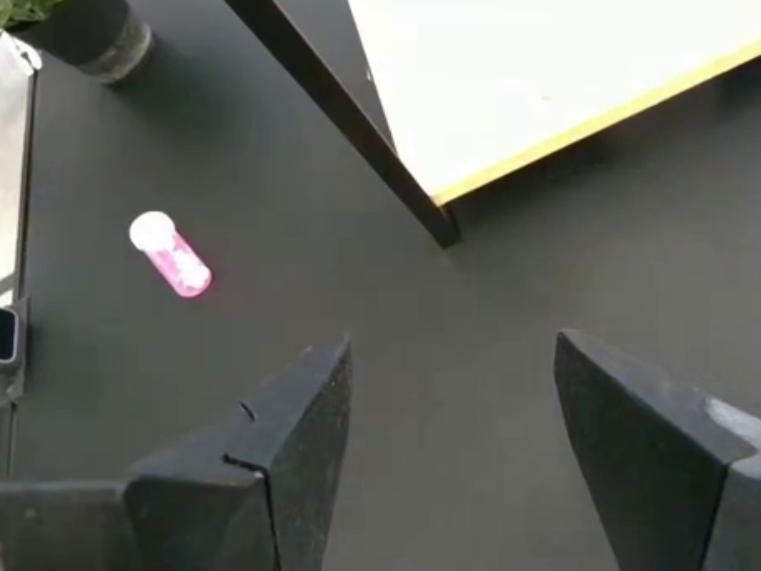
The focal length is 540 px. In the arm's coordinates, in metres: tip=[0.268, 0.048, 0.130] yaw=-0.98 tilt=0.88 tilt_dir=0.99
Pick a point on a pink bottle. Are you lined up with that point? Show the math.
Pink bottle: at (170, 257)
Going straight down, the gripper lands at: (578, 444)
Offset right in the picture ≈ -0.227 m
Offset up in the picture ≈ 0.118 m
Picture right, in the arm's axes = (cos(yaw), sin(yaw)) = (cos(-0.98), sin(-0.98)) = (0.557, -0.830)
Picture up, in the arm's axes = (-sin(yaw), cos(yaw)) = (0.830, 0.557)
Move = offset right × picture right + offset up × picture up = -0.227 × (0.557, -0.830) + 0.118 × (0.830, 0.557) = (-0.028, 0.254) m
Target = tip + move = (0.268, 0.048) + (-0.028, 0.254) = (0.240, 0.302) m
Distance to move = √((-0.028)² + 0.254²) = 0.256 m
Lined up (within 0.02 m)? 0.256 ≥ 0.02, so no
